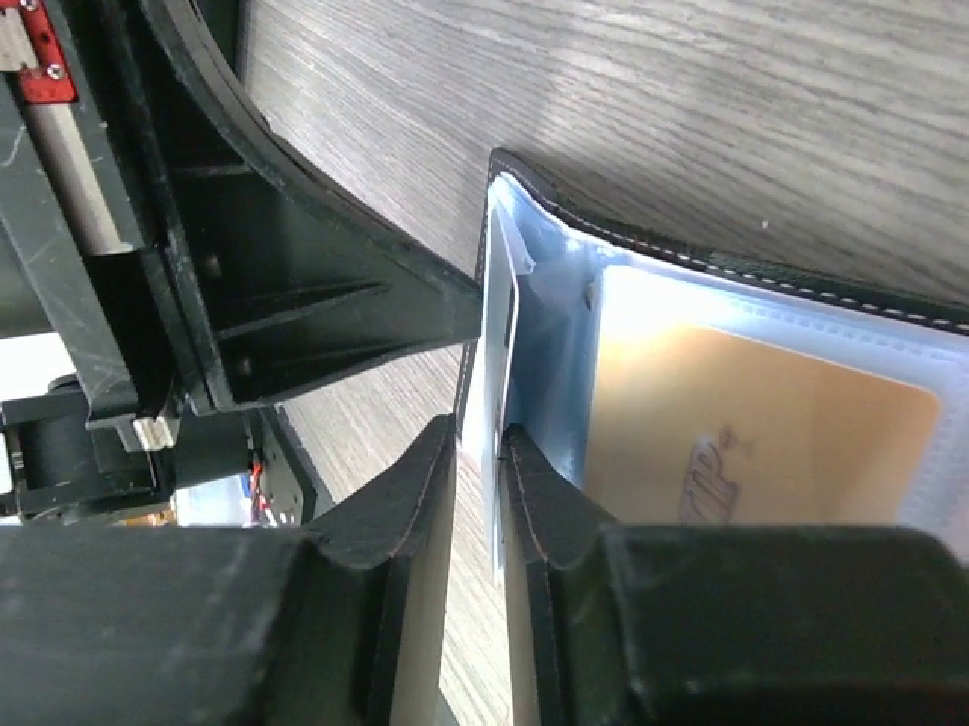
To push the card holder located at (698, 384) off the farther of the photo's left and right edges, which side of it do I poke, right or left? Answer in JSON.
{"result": "right"}
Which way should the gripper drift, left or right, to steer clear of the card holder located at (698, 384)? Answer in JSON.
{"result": "left"}
